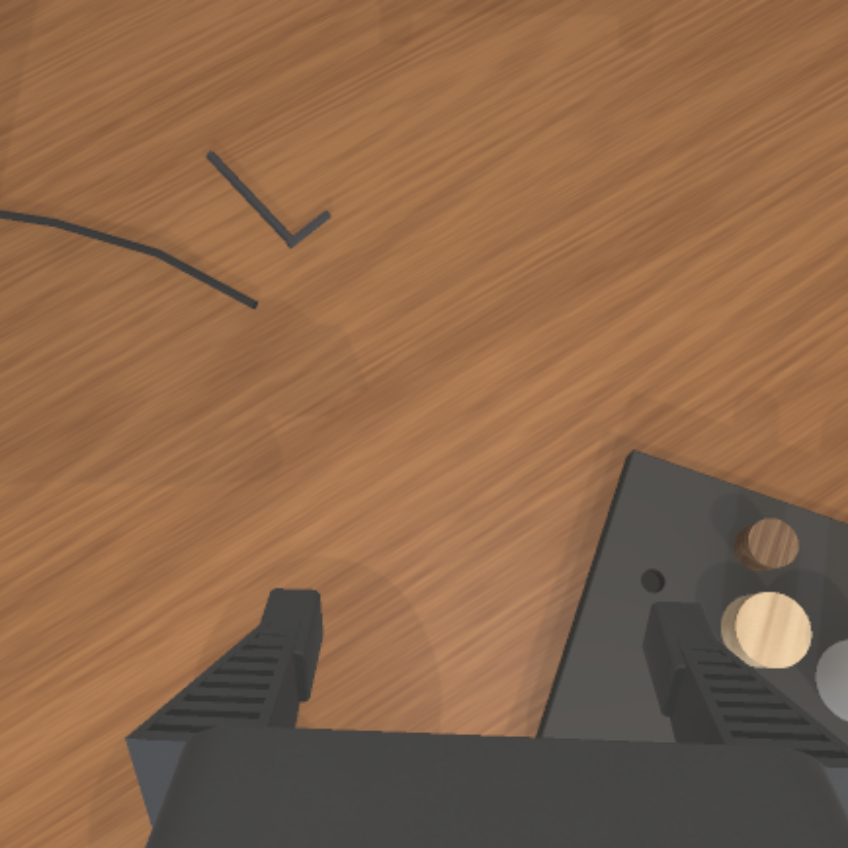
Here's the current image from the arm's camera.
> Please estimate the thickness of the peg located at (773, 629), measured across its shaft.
About 1.0 in
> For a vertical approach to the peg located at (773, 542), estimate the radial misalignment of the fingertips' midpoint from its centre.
About 4.2 in
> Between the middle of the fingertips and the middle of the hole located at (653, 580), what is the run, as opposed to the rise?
About 2.7 in
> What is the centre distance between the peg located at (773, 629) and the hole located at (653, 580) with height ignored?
About 1.5 in
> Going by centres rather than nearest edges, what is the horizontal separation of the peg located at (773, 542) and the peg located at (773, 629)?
About 1.1 in
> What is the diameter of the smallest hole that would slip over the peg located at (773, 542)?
About 0.7 in
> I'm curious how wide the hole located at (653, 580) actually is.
About 0.3 in
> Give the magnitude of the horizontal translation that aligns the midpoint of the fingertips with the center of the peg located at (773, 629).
About 3.9 in
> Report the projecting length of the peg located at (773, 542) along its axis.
About 0.5 in
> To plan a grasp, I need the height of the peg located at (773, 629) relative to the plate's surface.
About 0.5 in
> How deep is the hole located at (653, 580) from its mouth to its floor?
About 0.3 in
